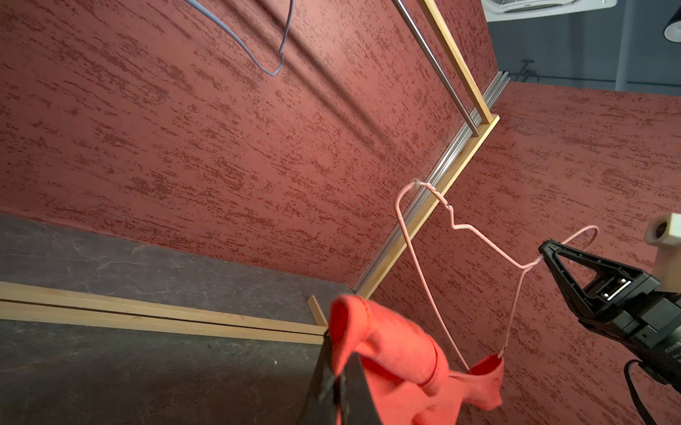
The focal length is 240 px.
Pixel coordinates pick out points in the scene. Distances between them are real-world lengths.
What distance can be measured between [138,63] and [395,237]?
0.853 metres

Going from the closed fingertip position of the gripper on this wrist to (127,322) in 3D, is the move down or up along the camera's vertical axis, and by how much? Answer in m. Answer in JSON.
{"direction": "down", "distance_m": 0.098}

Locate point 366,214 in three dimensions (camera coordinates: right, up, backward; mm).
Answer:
(101, -13, -836)

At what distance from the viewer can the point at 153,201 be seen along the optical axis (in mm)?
493

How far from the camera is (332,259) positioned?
0.849 meters

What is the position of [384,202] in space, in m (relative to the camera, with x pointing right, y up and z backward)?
(0.166, 0.027, -0.855)

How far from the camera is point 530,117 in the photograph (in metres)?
0.777

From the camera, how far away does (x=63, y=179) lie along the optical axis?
41.0 centimetres

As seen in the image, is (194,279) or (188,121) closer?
(188,121)

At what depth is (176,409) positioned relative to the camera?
302 mm

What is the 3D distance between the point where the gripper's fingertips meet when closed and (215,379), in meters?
0.374

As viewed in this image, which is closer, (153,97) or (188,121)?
(153,97)

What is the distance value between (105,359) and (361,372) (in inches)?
15.69

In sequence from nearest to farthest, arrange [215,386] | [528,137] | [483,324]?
1. [215,386]
2. [483,324]
3. [528,137]

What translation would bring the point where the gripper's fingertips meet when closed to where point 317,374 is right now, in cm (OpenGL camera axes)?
(-0.6, 0.4, 2.3)

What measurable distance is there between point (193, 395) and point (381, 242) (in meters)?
0.744

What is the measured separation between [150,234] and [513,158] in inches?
40.55

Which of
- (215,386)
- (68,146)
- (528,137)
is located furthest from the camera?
(528,137)

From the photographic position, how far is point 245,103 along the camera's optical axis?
492 millimetres

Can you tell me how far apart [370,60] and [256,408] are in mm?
693

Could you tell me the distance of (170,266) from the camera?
1.602 feet

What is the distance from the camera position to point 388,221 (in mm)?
918

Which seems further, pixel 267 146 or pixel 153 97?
pixel 267 146

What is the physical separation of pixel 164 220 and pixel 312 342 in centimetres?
41.4

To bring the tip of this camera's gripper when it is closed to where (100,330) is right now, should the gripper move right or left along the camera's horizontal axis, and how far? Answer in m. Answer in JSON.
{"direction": "left", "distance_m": 0.321}

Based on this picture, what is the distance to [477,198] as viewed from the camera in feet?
2.656

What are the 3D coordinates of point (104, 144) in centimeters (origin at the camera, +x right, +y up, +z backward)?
(-40.8, 10.8, -41.6)
